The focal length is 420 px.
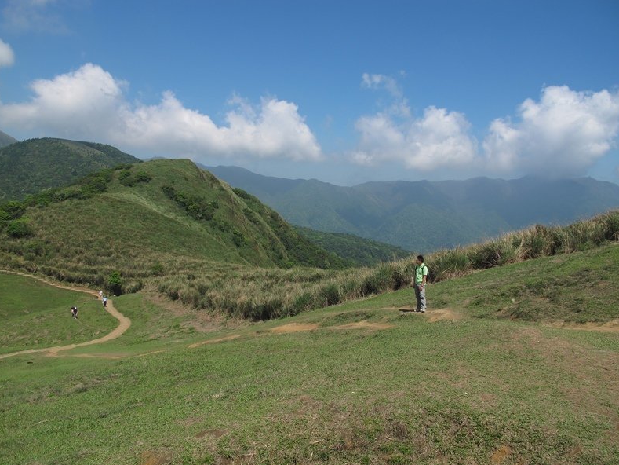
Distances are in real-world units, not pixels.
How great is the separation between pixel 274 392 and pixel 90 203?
66134 mm

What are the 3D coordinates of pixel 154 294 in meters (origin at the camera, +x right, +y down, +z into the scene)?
(-12.89, 5.13, 34.62)

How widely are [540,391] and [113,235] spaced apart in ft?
196

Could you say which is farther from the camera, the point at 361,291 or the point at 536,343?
the point at 361,291

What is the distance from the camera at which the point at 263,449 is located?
5129mm

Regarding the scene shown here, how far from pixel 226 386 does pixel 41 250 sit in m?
52.6

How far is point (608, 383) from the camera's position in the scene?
6030 mm

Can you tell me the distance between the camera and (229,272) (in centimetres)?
4363

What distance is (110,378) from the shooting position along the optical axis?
11.1 meters

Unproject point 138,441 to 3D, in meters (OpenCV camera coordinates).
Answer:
(-2.37, 2.90, 5.78)

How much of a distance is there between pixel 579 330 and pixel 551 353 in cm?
265

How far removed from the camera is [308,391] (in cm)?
665

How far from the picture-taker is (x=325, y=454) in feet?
16.7

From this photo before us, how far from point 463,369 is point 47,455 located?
21.6ft

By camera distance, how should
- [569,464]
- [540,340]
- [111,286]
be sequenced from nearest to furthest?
[569,464] < [540,340] < [111,286]

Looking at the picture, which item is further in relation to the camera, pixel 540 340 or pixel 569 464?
pixel 540 340

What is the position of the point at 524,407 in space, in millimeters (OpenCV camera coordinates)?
(2780, 2259, 5392)

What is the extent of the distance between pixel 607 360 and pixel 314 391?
4.89 meters

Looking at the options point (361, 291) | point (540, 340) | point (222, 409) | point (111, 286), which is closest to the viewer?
point (222, 409)

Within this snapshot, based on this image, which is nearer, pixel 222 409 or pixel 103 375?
pixel 222 409

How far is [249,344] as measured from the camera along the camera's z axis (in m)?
12.4

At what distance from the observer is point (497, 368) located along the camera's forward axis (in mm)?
6779

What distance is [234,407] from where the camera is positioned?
21.4ft
